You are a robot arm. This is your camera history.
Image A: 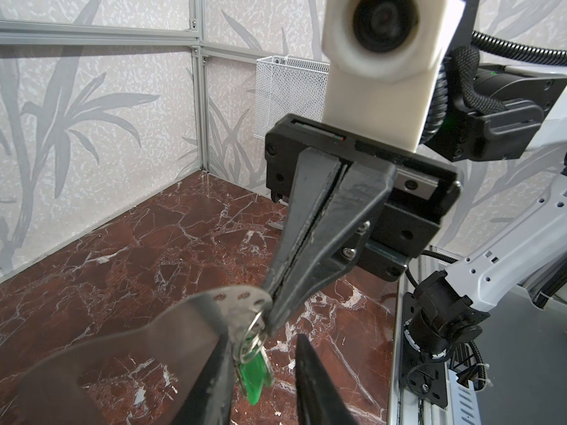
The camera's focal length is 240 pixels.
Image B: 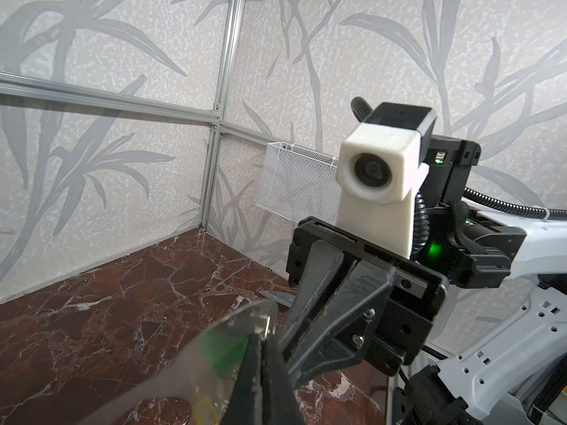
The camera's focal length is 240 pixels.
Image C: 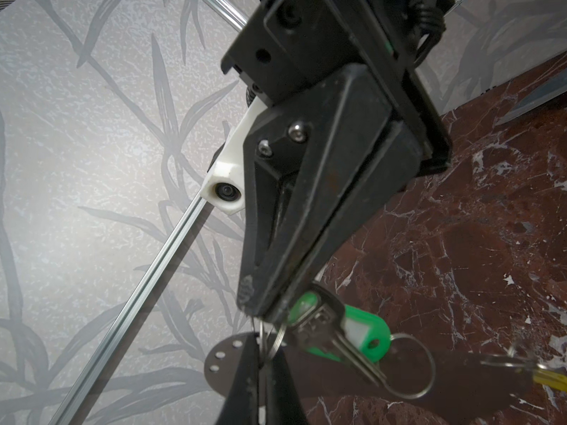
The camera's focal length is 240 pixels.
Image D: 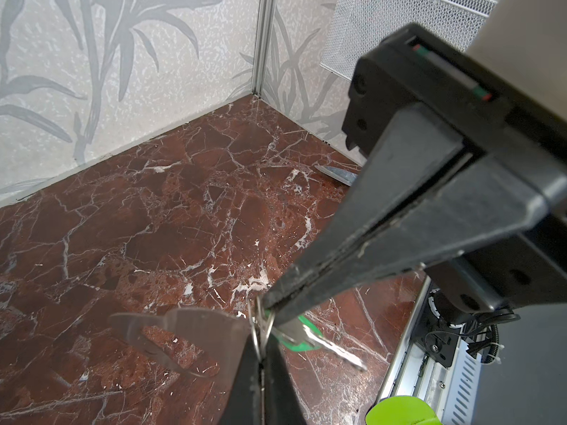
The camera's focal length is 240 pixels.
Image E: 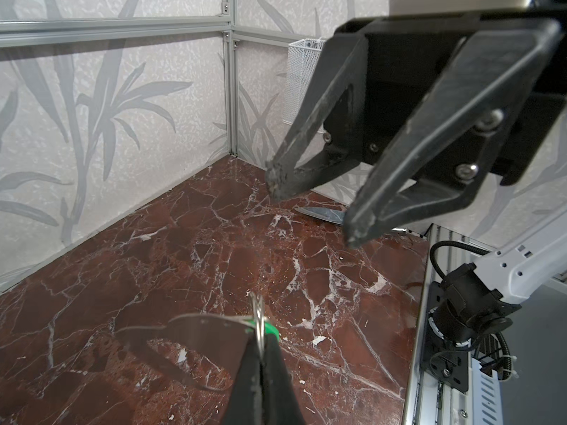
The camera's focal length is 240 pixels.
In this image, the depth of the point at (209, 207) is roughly 67 centimetres.
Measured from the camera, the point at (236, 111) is 87 centimetres away.
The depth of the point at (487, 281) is 39 centimetres.
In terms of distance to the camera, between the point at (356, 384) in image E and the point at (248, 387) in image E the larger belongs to the point at (356, 384) in image E.
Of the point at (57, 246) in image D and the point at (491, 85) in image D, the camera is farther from the point at (57, 246) in image D.
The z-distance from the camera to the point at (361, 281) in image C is 55 centimetres.
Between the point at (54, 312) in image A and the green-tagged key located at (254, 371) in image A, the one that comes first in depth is the green-tagged key located at (254, 371) in image A.
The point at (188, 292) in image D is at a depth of 41 centimetres.
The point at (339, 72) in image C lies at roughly 8 centimetres from the camera.
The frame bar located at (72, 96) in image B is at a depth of 42 centimetres.
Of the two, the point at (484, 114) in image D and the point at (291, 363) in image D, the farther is the point at (291, 363) in image D.
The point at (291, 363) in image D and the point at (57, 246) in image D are 46 centimetres apart.
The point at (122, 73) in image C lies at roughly 57 centimetres from the camera.
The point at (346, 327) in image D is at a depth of 45 centimetres.
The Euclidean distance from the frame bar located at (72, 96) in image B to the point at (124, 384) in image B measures 50 centimetres.
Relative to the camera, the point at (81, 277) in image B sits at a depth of 53 centimetres.
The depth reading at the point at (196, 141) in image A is 86 centimetres.
